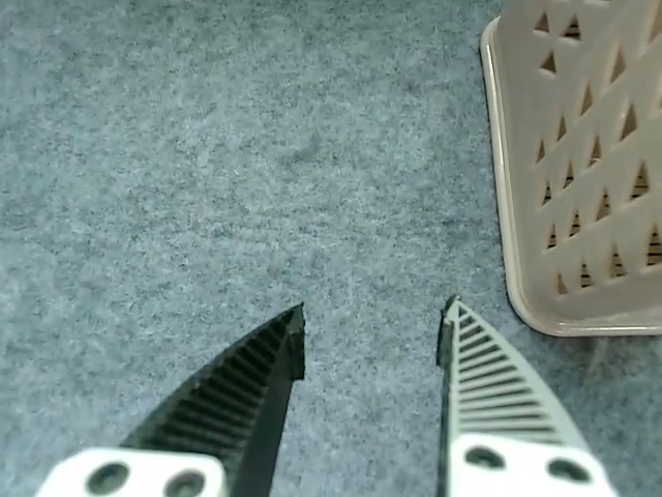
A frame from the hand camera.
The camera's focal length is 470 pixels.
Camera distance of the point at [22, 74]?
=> Approximately 209 mm
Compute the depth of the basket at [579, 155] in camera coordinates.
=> Approximately 136 mm
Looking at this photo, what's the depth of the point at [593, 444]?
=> Approximately 168 mm
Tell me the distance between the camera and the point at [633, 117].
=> Approximately 112 mm
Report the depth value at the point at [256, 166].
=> Approximately 197 mm
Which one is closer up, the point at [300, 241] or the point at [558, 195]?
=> The point at [558, 195]
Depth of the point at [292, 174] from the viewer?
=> Approximately 196 mm
